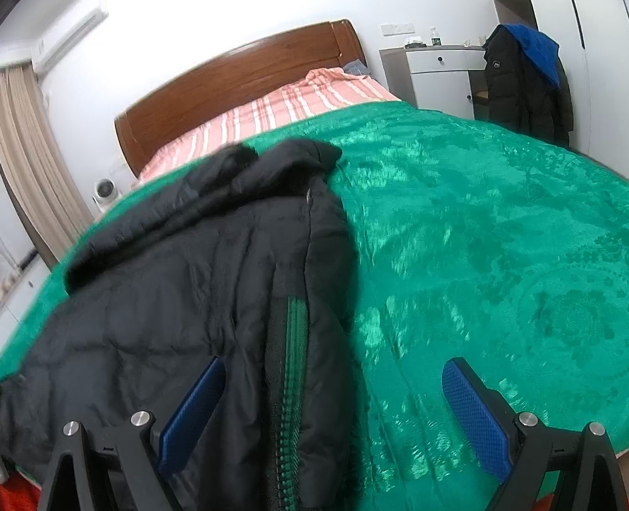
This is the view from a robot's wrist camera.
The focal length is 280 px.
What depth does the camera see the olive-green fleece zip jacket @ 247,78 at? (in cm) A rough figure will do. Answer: No olive-green fleece zip jacket in view.
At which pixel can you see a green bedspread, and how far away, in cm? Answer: 511,264, 16 centimetres
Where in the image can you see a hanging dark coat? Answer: 524,86
